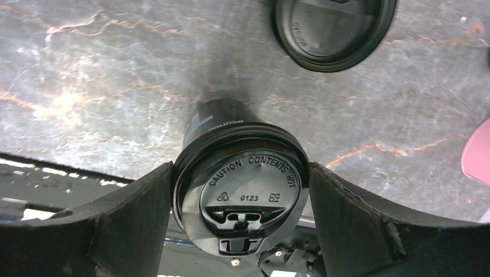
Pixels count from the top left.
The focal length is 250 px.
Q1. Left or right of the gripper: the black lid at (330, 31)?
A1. right

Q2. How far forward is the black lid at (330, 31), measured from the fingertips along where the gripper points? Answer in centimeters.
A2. 11.5

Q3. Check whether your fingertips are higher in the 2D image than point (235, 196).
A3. yes

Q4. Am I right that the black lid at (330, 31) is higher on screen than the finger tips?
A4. yes

